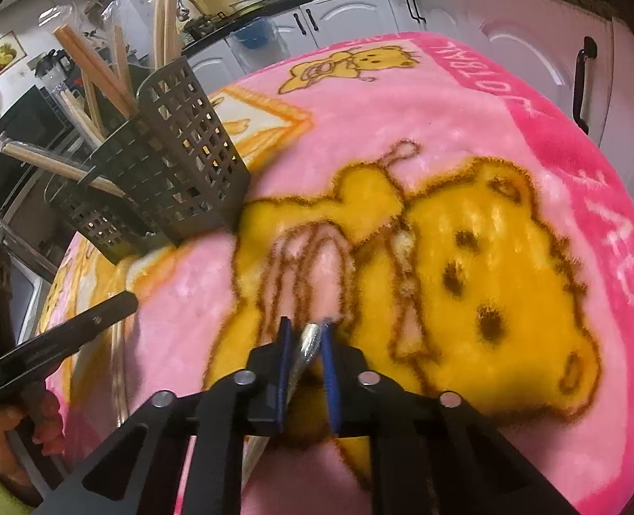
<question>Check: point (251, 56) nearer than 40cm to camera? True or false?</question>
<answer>False</answer>
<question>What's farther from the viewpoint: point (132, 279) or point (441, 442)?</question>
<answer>Point (132, 279)</answer>
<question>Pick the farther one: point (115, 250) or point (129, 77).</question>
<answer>Point (115, 250)</answer>
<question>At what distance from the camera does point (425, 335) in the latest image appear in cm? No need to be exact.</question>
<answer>10cm</answer>
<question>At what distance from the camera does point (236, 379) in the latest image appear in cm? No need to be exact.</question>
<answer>8cm</answer>
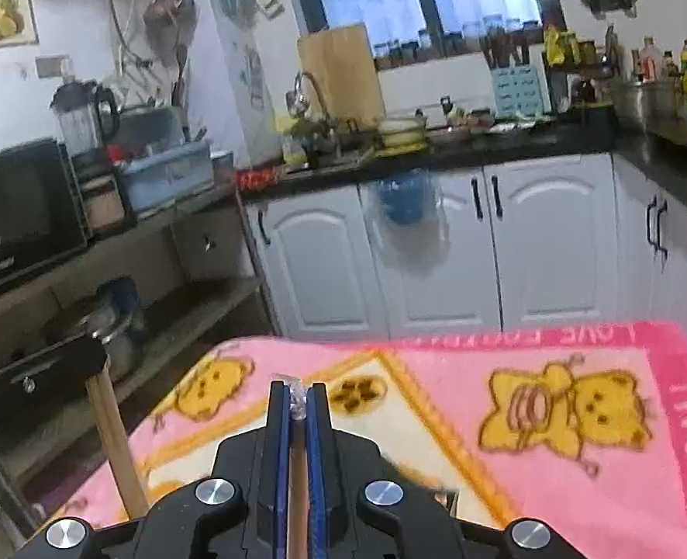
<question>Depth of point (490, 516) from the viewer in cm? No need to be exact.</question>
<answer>39cm</answer>
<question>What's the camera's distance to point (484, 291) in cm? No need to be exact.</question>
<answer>152cm</answer>
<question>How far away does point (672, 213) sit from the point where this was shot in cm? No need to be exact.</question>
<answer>77cm</answer>
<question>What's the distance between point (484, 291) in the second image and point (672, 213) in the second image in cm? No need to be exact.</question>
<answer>79cm</answer>
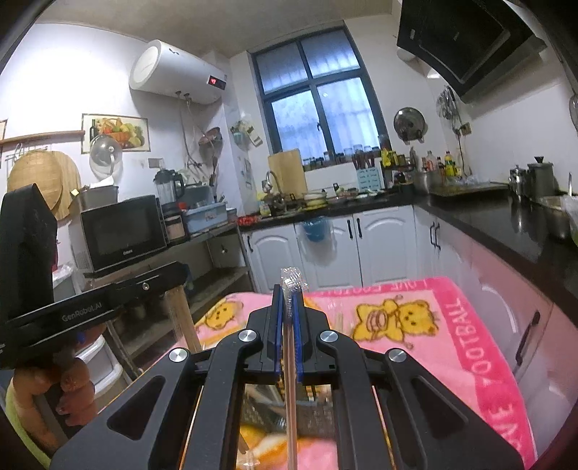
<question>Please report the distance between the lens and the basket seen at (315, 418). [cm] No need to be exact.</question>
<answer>21cm</answer>
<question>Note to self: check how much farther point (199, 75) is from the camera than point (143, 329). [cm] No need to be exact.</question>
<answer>40cm</answer>
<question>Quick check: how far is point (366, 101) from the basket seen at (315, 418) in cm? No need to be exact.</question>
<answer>227cm</answer>
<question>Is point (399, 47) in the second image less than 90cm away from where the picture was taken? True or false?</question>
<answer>False</answer>
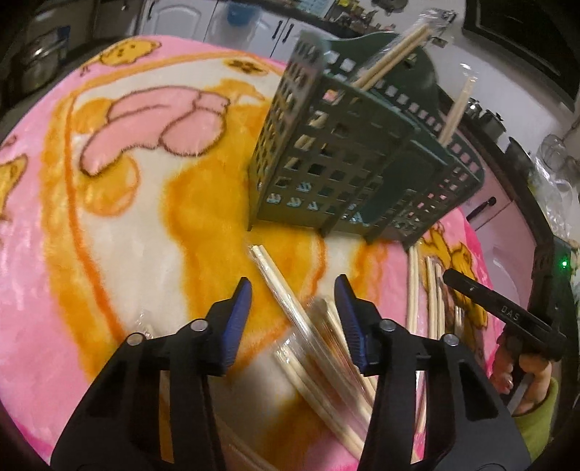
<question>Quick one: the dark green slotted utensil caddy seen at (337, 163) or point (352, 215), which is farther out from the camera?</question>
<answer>Point (352, 215)</answer>
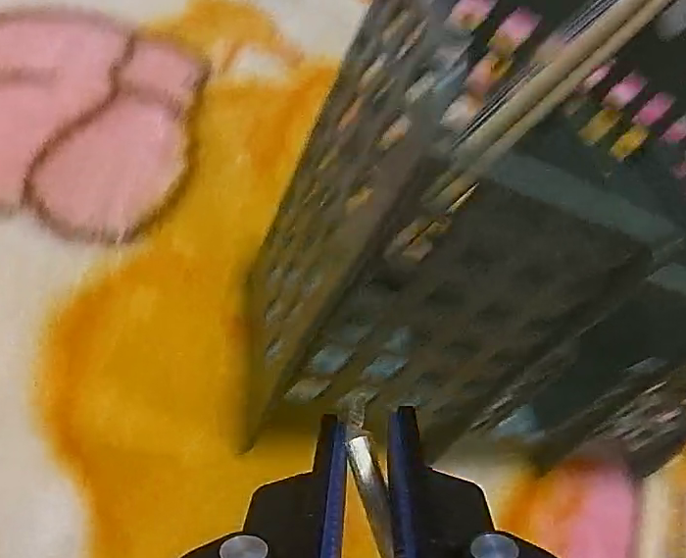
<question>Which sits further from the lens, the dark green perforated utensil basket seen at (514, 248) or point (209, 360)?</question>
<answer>Point (209, 360)</answer>
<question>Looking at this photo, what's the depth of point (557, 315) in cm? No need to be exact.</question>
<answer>13cm</answer>
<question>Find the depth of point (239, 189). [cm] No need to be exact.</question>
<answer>23cm</answer>
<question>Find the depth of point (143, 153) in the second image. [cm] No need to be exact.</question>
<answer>139cm</answer>
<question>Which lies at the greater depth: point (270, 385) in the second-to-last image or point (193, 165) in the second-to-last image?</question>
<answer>Point (193, 165) in the second-to-last image</answer>
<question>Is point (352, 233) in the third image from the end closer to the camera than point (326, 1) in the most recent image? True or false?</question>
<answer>False</answer>
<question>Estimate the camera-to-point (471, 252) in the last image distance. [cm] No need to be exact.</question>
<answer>11cm</answer>
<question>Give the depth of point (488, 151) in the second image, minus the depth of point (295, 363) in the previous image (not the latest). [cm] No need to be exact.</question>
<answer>122cm</answer>
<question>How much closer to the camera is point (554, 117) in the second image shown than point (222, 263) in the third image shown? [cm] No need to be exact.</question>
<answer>26cm</answer>
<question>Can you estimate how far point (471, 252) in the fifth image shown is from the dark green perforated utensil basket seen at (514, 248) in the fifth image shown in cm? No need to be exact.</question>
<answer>1cm</answer>
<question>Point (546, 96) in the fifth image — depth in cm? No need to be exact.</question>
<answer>15cm</answer>
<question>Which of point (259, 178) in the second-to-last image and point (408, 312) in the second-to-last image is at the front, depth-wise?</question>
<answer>Point (259, 178) in the second-to-last image</answer>
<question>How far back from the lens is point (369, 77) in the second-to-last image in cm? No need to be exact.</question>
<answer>12cm</answer>
